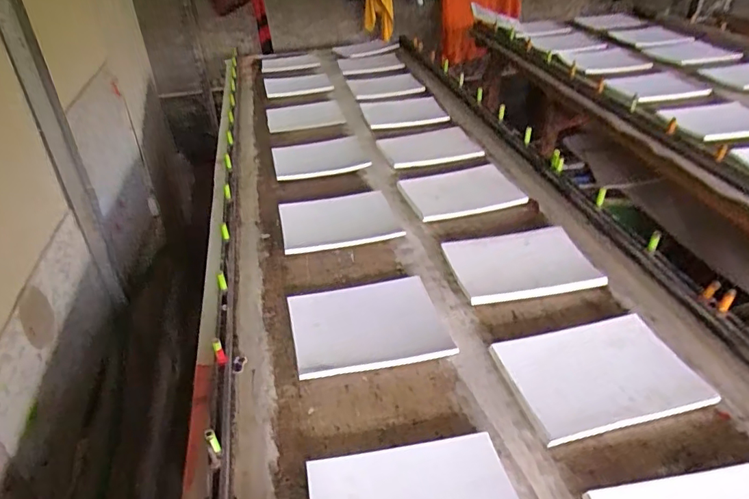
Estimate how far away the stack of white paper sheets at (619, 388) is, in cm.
79.9
